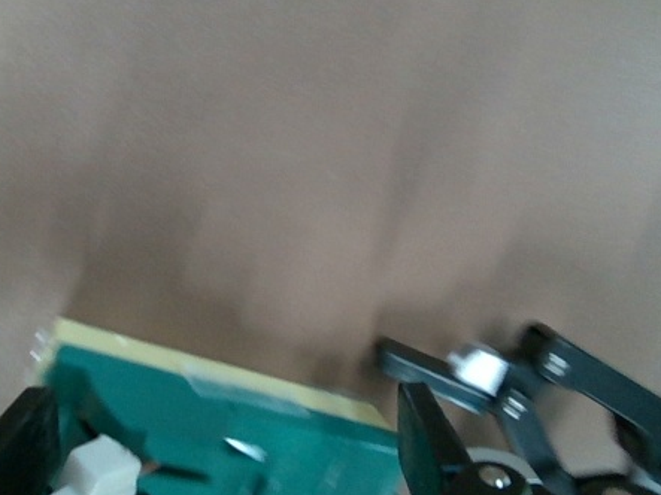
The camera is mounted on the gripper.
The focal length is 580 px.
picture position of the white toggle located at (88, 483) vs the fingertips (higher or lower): lower
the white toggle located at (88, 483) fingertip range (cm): 5.3
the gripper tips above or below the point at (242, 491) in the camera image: above
